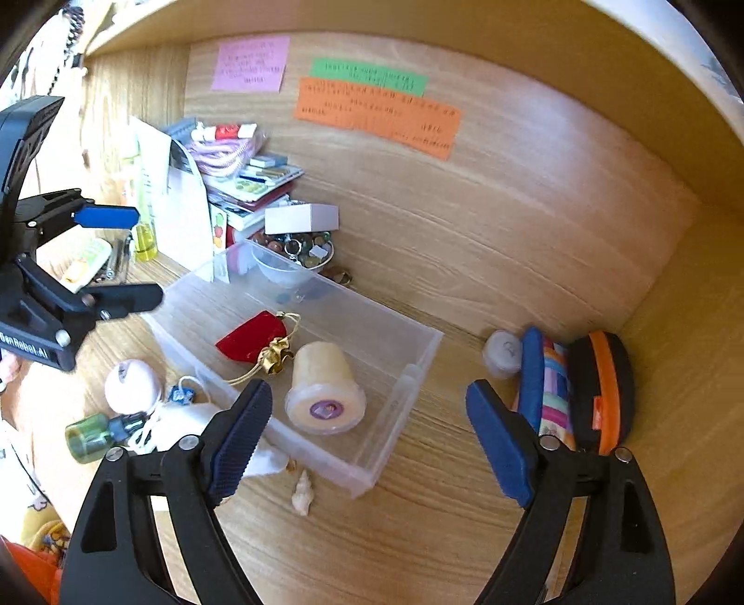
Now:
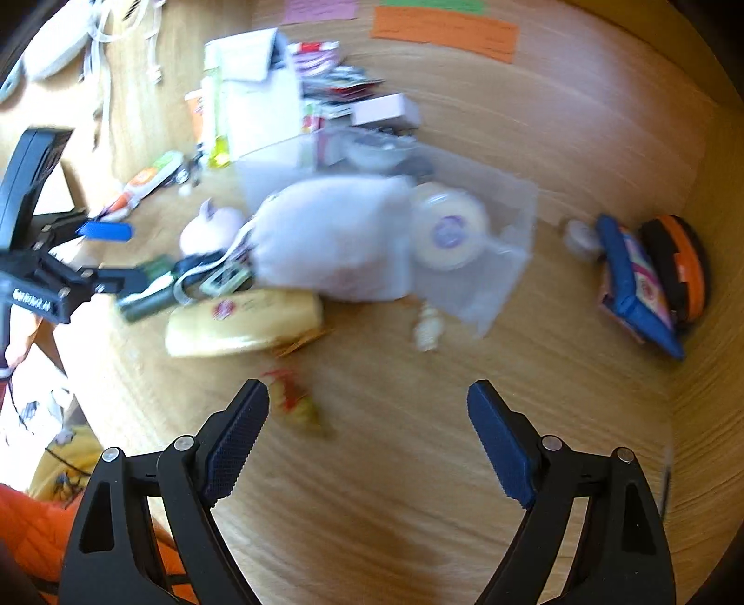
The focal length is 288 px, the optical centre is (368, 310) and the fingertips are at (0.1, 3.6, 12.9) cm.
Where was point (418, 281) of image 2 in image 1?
[302, 447]
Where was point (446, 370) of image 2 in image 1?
[318, 529]
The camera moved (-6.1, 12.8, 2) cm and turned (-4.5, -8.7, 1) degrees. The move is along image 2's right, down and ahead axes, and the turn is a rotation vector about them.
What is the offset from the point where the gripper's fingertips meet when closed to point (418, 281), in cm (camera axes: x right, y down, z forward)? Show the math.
In image 1: (302, 447)
Lens distortion: too large to triangulate
Estimated depth ≈ 21.6 cm
Right of the camera = (x − centre x) × depth / focal length = (418 − 368) × 21.6 / 288 = 3.8 cm
Down from the camera = (y − centre y) × depth / focal length = (281 − 310) × 21.6 / 288 = -2.2 cm
From the fingertips = (right, down, depth) − fingertips = (3.8, -2.2, 21.6) − (0.1, 3.6, 12.9) = (3.7, -5.8, 8.7) cm
Is that point where the fingertips would close? no
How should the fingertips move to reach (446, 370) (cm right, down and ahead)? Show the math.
In image 1: (318, 529)
Lens distortion: too large to triangulate
Estimated depth ≈ 18.3 cm
Right of the camera ≈ 5.2 cm
Down from the camera ≈ 4.0 cm
From the fingertips = (right, down, depth) − fingertips = (5.2, 4.0, 18.3) − (0.1, 3.6, 12.9) = (5.1, 0.4, 5.4) cm
Is that point where the fingertips would close? no
